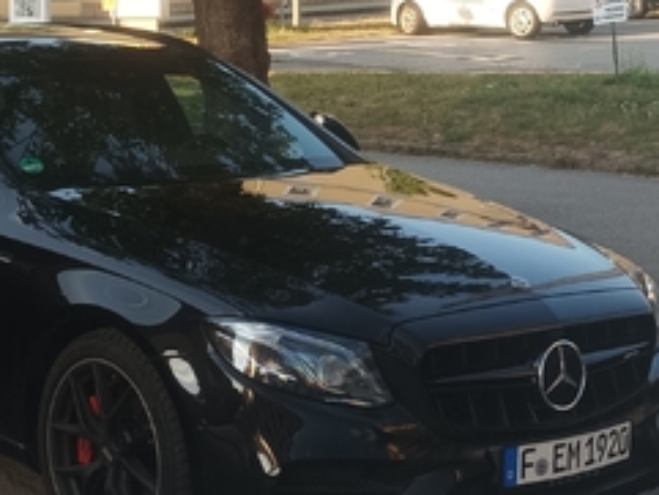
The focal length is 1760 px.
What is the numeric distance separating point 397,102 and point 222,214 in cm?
1091

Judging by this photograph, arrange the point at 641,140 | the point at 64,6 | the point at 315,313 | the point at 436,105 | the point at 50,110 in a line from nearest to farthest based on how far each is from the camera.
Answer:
the point at 315,313 → the point at 50,110 → the point at 641,140 → the point at 436,105 → the point at 64,6

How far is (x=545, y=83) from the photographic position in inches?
656

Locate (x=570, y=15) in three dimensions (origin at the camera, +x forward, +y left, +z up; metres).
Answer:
(29.31, -3.95, 3.83)

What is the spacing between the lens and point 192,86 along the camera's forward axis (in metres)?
6.58

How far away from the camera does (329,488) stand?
4725mm

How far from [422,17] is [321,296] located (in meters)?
27.3

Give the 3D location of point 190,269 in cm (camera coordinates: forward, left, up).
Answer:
(500, 39, -6)

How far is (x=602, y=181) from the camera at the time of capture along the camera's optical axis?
12.0 m

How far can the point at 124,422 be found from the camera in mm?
5070

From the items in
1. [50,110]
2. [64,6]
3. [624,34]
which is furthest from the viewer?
[64,6]

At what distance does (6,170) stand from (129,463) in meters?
1.17

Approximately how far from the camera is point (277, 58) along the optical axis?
26.4m

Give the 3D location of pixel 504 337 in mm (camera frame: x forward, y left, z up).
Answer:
(4954, -478, -246)

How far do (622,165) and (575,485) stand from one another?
24.9 feet

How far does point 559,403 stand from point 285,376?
0.81 meters

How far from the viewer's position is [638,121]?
13.8m

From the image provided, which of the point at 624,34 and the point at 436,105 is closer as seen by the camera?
the point at 436,105

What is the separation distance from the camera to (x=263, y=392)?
15.5 ft

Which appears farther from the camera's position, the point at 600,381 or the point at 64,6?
the point at 64,6

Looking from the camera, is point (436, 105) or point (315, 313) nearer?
point (315, 313)

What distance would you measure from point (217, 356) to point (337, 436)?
0.39 metres

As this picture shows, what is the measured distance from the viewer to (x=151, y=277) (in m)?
5.01
